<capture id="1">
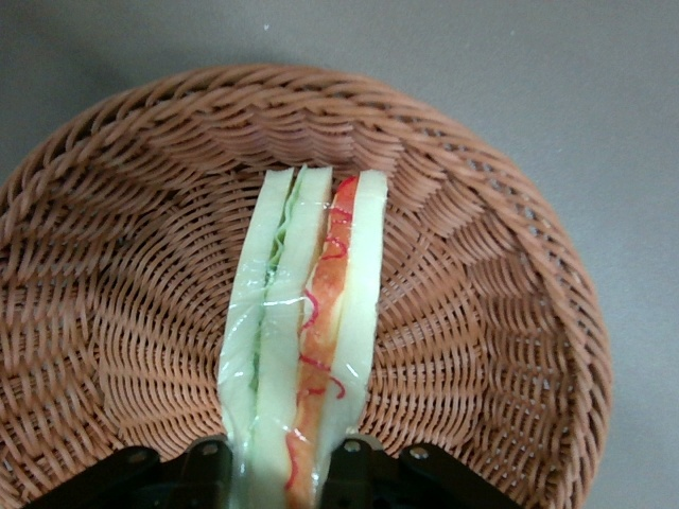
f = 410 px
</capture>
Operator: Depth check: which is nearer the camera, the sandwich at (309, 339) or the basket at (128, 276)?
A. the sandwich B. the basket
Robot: A
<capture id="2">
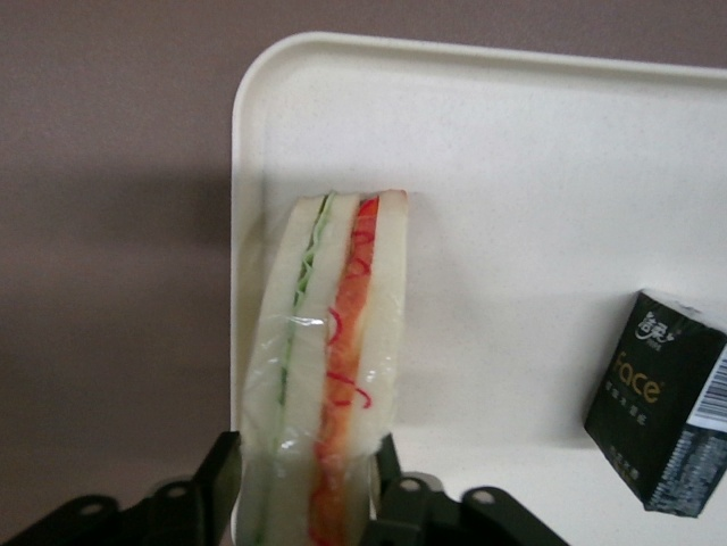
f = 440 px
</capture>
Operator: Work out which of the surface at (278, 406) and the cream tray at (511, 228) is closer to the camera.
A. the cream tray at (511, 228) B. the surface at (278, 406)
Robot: B
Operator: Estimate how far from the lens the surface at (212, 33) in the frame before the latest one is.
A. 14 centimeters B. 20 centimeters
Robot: B
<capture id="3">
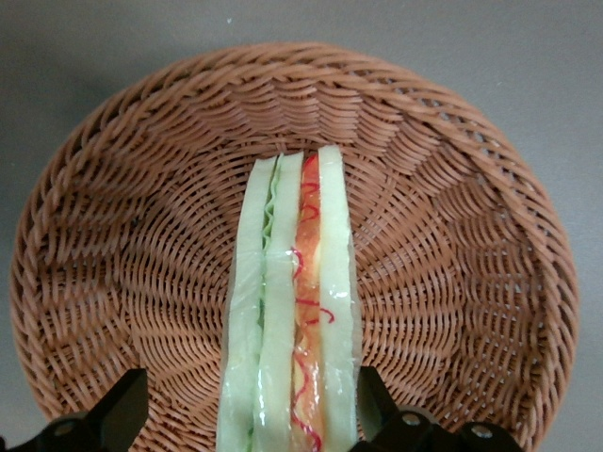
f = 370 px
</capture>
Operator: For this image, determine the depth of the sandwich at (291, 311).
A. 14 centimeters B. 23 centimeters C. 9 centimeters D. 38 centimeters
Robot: A
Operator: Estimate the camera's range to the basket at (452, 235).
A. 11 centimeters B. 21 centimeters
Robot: B
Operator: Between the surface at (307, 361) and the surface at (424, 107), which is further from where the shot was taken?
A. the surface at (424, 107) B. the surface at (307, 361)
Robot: A
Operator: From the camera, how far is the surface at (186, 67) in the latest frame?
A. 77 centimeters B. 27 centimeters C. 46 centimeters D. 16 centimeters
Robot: D
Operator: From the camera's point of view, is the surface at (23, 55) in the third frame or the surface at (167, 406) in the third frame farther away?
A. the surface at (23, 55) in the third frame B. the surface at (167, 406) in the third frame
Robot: B
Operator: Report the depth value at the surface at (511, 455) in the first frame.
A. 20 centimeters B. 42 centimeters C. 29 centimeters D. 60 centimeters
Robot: A
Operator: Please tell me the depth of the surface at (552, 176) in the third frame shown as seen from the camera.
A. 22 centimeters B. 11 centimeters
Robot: A
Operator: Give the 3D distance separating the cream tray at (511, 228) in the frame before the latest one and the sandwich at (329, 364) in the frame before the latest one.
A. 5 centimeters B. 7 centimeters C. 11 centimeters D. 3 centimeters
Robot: C
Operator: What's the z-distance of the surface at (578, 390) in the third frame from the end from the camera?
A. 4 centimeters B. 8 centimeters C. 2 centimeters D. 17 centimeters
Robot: D
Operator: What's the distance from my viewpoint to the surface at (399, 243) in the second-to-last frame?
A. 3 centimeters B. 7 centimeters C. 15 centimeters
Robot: C
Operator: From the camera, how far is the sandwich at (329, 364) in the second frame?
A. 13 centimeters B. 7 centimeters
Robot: A
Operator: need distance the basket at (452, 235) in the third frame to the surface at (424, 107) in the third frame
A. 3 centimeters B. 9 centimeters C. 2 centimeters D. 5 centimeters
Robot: B
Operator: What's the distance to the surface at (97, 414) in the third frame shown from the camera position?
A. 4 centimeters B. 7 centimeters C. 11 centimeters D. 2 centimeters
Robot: C
